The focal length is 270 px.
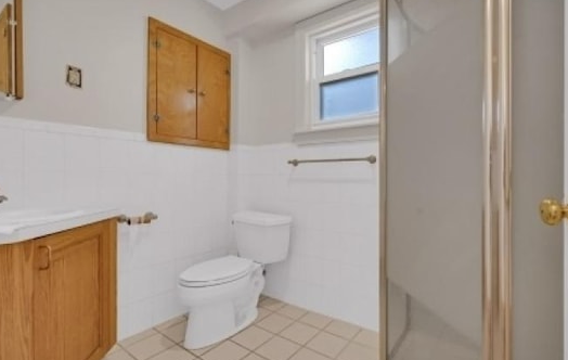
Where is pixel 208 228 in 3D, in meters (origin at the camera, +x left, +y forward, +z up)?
(0.56, 2.10, -0.36)

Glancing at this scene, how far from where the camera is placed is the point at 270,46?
216 cm

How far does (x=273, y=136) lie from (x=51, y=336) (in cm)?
160

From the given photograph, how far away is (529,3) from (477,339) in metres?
0.77

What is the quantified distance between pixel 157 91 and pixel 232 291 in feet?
4.40

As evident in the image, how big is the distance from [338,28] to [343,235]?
1437 mm

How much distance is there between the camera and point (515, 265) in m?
0.56

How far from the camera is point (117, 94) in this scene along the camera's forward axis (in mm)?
1660

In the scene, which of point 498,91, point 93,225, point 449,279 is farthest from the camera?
point 93,225

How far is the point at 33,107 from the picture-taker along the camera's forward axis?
54.1 inches

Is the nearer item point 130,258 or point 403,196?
point 403,196

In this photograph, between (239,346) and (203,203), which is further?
(203,203)

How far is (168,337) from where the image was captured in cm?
168

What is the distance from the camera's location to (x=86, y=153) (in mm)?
1531

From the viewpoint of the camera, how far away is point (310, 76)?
1.97 m

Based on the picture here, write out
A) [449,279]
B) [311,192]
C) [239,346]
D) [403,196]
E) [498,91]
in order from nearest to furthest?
[498,91], [449,279], [403,196], [239,346], [311,192]

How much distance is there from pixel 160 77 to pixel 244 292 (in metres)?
1.49

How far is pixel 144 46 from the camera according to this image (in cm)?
175

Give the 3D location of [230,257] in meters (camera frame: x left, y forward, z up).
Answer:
(0.35, 1.89, -0.53)

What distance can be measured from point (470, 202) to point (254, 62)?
6.89ft

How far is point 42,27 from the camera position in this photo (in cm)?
139

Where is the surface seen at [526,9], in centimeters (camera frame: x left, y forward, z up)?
(-54, 53, 38)
